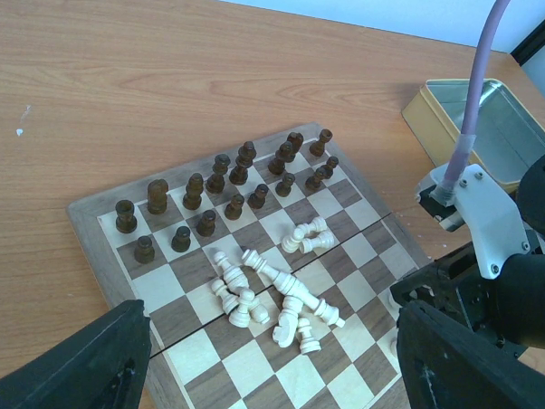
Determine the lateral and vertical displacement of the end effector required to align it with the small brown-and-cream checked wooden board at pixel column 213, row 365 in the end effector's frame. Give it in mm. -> Left 44 millimeters; down 151 millimeters
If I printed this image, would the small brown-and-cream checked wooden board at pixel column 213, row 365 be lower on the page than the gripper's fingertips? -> Yes
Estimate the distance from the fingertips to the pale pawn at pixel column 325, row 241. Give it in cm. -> 23.9 centimeters
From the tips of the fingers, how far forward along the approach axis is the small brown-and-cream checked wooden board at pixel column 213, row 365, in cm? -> 11.1 centimeters
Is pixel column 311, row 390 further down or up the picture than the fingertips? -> Down
